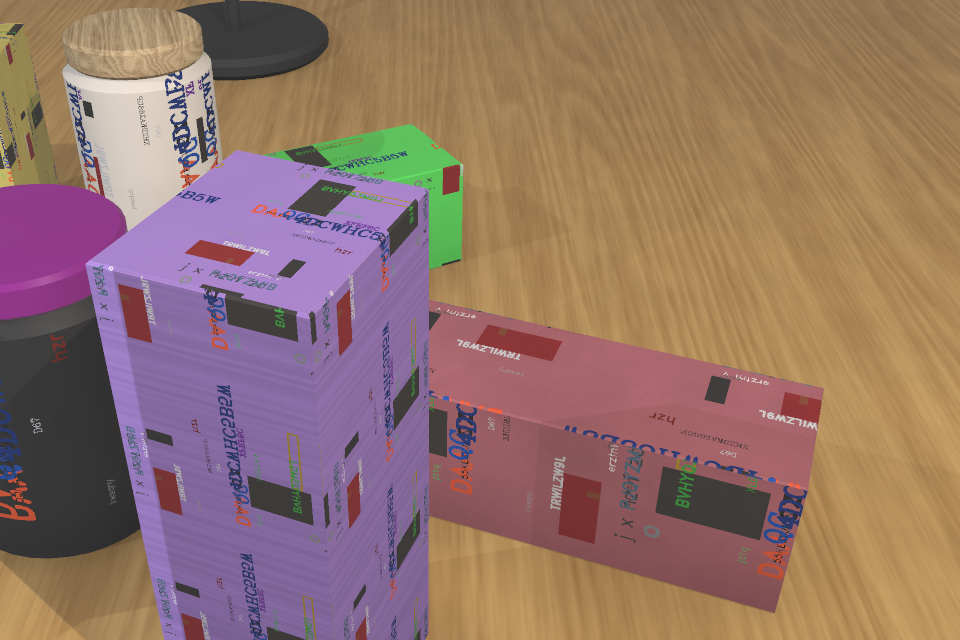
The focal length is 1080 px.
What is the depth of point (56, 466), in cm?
42.1
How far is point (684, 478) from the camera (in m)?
0.42
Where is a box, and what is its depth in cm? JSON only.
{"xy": [276, 401], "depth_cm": 27.8}
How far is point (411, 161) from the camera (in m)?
0.63
